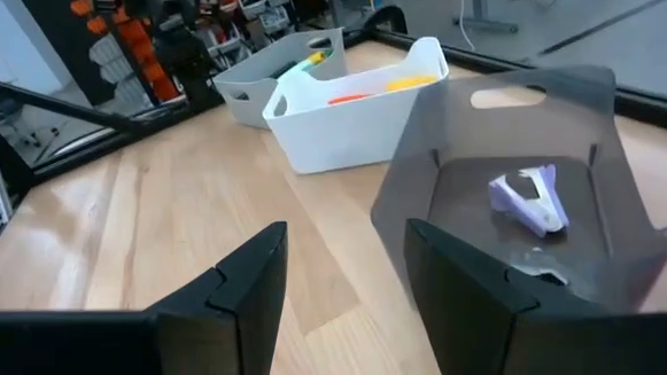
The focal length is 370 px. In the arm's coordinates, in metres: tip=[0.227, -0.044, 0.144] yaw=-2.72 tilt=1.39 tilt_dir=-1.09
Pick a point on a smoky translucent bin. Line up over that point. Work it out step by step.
Smoky translucent bin: at (583, 112)
Where the gripper would land: below the image
Gap right in the image ≈ 0.181 m
Gap up in the image ≈ 0.188 m
Image right, in the arm's axes = (cos(yaw), sin(yaw)) = (cos(-2.72), sin(-2.72)) = (-0.912, -0.409)
Image up, in the arm's axes = (-sin(yaw), cos(yaw)) = (0.409, -0.912)
Move = gap right * image right + gap up * image up = 0.181 * (-0.912, -0.409) + 0.188 * (0.409, -0.912) = (-0.088, -0.245) m
Target = tip + move = (0.227, -0.044) + (-0.088, -0.245) = (0.139, -0.289) m
Distance to move = sqrt((-0.088)^2 + (-0.245)^2) = 0.260 m
Already lined up (within 0.02 m)? 0.260 >= 0.02, so no
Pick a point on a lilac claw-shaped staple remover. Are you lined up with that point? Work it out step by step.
Lilac claw-shaped staple remover: at (532, 196)
Where the gripper would land: below the image
Gap right in the image ≈ 0.118 m
Gap up in the image ≈ 0.138 m
Image right, in the arm's axes = (cos(yaw), sin(yaw)) = (cos(-2.72), sin(-2.72)) = (-0.912, -0.409)
Image up, in the arm's axes = (-sin(yaw), cos(yaw)) = (0.409, -0.912)
Move = gap right * image right + gap up * image up = 0.118 * (-0.912, -0.409) + 0.138 * (0.409, -0.912) = (-0.051, -0.174) m
Target = tip + move = (0.227, -0.044) + (-0.051, -0.174) = (0.176, -0.218) m
Distance to move = sqrt((-0.051)^2 + (-0.174)^2) = 0.181 m
Lined up (within 0.02 m)? 0.181 >= 0.02, so no
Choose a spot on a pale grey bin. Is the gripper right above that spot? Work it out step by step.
Pale grey bin: at (248, 91)
Where the gripper would land: below the image
Gap right in the image ≈ -0.127 m
Gap up in the image ≈ 0.422 m
Image right, in the arm's axes = (cos(yaw), sin(yaw)) = (cos(-2.72), sin(-2.72)) = (-0.912, -0.409)
Image up, in the arm's axes = (-sin(yaw), cos(yaw)) = (0.409, -0.912)
Move = gap right * image right + gap up * image up = -0.127 * (-0.912, -0.409) + 0.422 * (0.409, -0.912) = (0.288, -0.333) m
Target = tip + move = (0.227, -0.044) + (0.288, -0.333) = (0.515, -0.377) m
Distance to move = sqrt(0.288^2 + (-0.333)^2) = 0.440 m
Lined up (within 0.02 m)? 0.440 >= 0.02, so no
